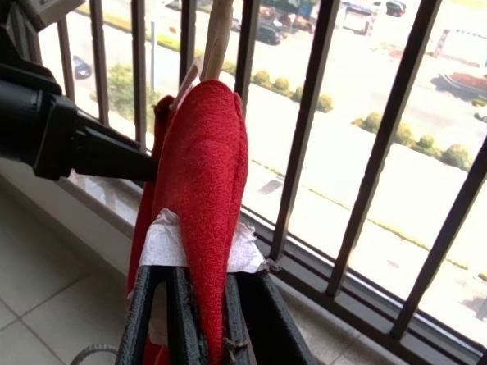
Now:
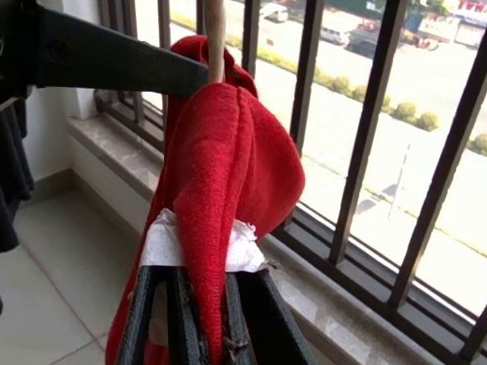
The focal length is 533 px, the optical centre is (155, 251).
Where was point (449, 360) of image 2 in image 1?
[319, 300]
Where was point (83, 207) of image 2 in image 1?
out of view
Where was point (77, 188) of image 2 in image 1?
out of view
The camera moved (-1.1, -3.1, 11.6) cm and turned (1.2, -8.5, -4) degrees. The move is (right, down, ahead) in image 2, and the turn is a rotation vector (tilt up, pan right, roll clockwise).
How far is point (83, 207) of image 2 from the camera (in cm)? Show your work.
Same point in image 1: out of view, so can't triangulate
Depth: about 168.1 cm
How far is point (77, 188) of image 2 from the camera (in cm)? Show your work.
Same point in image 1: out of view, so can't triangulate
Depth: about 174.5 cm
